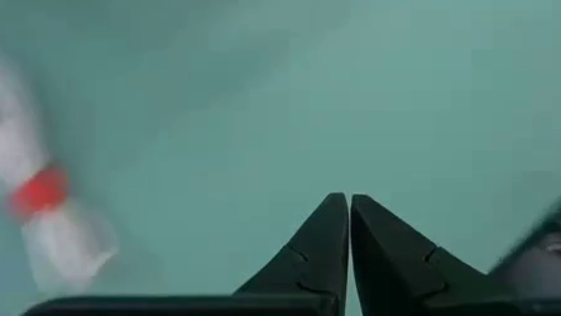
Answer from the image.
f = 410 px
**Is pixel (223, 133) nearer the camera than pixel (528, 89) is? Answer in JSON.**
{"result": true}

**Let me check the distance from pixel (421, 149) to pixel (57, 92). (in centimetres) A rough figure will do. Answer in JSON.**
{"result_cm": 26}

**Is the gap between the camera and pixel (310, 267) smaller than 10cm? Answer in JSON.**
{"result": true}

